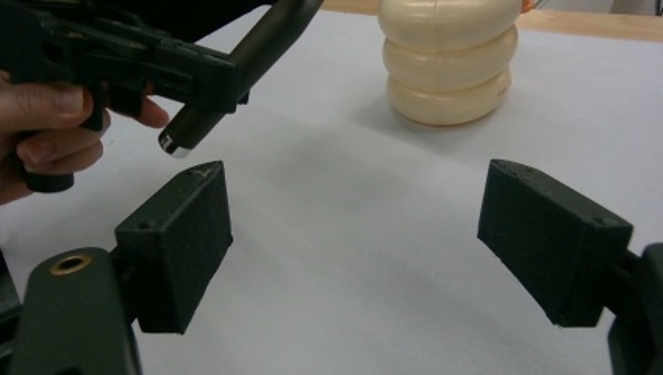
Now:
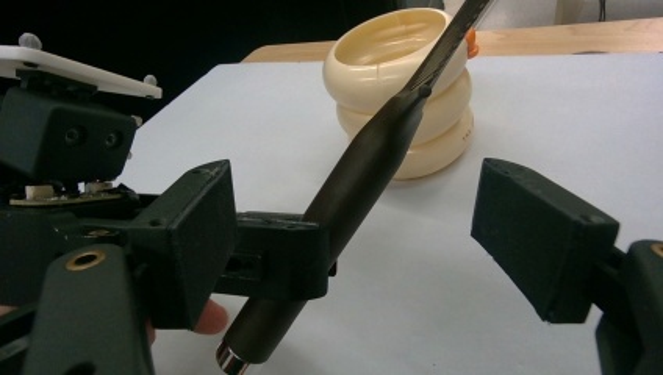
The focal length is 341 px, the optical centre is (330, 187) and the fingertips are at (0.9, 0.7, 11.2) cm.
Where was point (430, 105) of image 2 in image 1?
[474, 51]
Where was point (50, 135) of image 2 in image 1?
out of view
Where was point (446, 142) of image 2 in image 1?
[481, 94]
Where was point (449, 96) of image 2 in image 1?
[494, 47]
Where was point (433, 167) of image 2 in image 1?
[464, 117]
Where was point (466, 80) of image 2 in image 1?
[513, 37]
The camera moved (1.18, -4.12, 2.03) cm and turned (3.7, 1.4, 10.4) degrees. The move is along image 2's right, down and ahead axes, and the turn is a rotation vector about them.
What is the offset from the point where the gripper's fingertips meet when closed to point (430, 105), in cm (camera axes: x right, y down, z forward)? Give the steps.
Same point in image 1: (474, 51)
Lens distortion: small
With the camera's turn undone = (474, 51) rotated by (-3.7, -1.4, -10.4) degrees = (437, 55)
Parallax in y = 55 − 105 = -50 px
Pixels from centre = 55 − 187 = -132 px
Depth = (focal length × move down − pixels from centre × move ahead) / parallax = (341 × (-4.12) − (-132) × 2.03) / (-50) = (-1404.92 − (-267.96)) / (-50) = -1136.96 / (-50) = 22.7 cm
Right of the camera = (x − centre x) × depth / focal length = (430 − 330) × 22.7 / 341 = 6.7 cm
Down from the camera = (y − centre y) × depth / focal length = (105 − 187) × 22.7 / 341 = -5.5 cm
From the fingertips = (right, down, depth) − fingertips = (6.7, -5.5, 22.7) − (0.9, 0.7, 11.2) = (5.8, -6.2, 11.5) cm
Between the fingers? no
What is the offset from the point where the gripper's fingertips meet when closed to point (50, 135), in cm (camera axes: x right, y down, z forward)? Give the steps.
Same point in image 1: out of view, so can't triangulate
Depth by eye ≈ 12.7 cm
Right of the camera ≈ -10.6 cm
Down from the camera ≈ -2.0 cm
From the fingertips = (right, down, depth) − fingertips = (-10.6, -2.0, 12.7) − (0.9, 0.7, 11.2) = (-11.5, -2.7, 1.5) cm
Between the fingers? no
